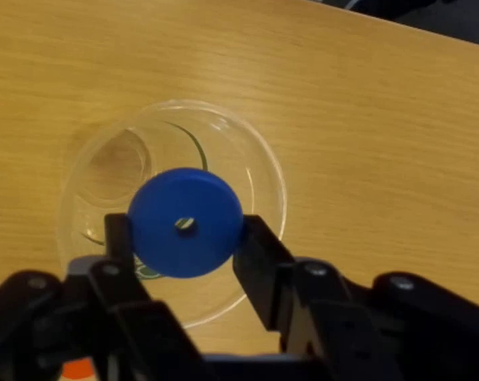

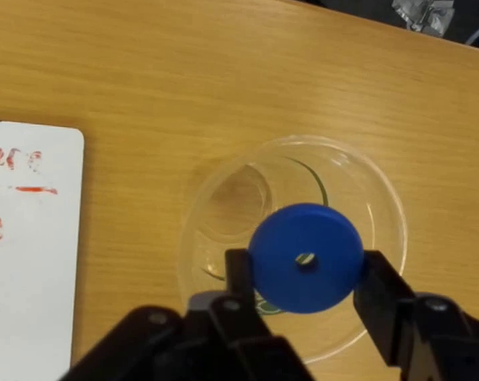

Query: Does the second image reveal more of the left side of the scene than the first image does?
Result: yes
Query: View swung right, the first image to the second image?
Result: no
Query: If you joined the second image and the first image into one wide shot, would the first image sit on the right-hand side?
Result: yes
